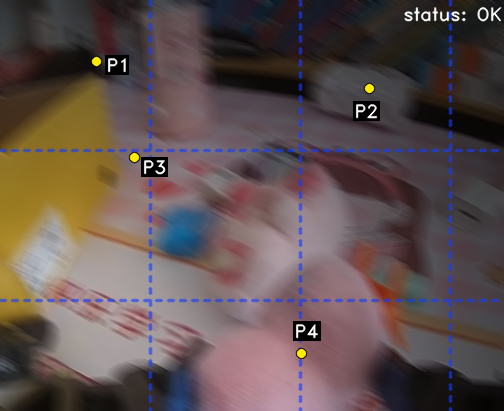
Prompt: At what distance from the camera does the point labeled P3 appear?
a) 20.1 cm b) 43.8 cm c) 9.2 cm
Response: b)

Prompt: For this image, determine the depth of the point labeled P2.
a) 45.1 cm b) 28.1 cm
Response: a)

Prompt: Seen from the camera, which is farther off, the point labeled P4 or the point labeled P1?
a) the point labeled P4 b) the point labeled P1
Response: b)

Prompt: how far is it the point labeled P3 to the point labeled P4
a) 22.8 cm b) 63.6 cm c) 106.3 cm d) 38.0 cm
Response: d)

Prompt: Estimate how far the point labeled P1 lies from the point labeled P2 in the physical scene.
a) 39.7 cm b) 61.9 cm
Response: b)

